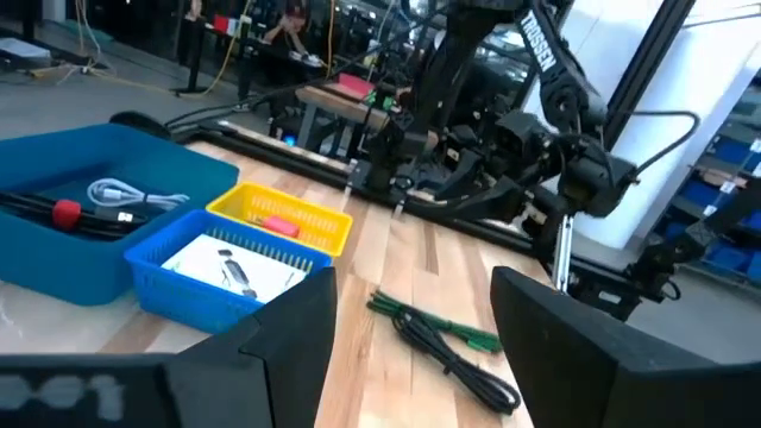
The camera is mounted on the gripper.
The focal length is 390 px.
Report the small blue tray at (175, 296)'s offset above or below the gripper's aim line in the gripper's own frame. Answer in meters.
Down by 0.113 m.
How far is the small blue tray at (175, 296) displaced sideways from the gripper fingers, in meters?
Left by 0.181 m.
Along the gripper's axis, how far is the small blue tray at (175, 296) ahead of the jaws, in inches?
6.9 in.
